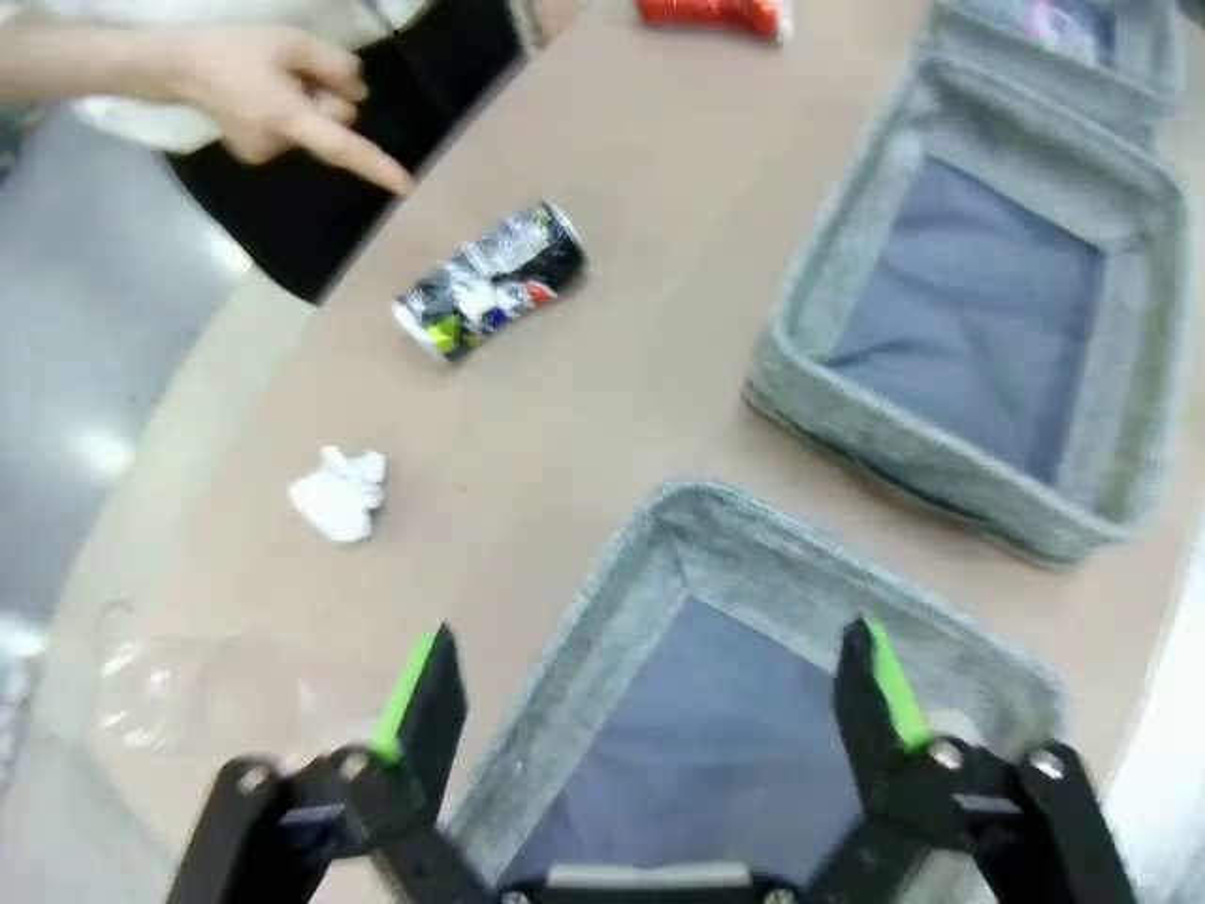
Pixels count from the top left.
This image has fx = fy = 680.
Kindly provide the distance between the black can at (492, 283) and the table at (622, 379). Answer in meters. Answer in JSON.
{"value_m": 0.096}
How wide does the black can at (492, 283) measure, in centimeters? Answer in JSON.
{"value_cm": 5.3}
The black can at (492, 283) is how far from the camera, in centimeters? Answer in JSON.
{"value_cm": 39.1}
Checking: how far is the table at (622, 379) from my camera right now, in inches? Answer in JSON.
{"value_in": 15.7}
